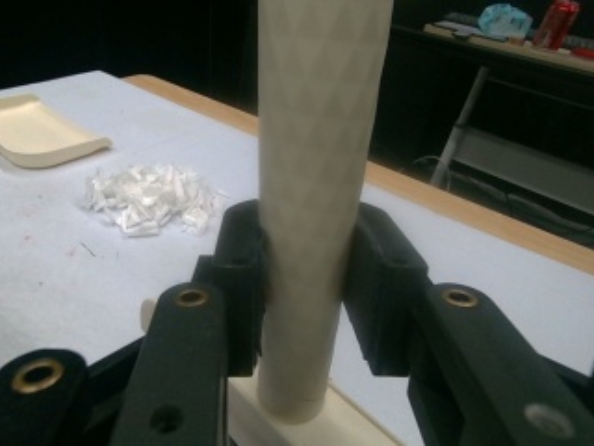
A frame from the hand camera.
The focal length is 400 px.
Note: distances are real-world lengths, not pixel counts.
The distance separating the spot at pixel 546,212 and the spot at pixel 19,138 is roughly 205.3 centimeters.
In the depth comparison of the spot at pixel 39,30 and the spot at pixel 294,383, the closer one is the spot at pixel 294,383.
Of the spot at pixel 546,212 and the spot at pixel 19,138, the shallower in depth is the spot at pixel 19,138.
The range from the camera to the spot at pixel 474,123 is 162.2 centimeters.
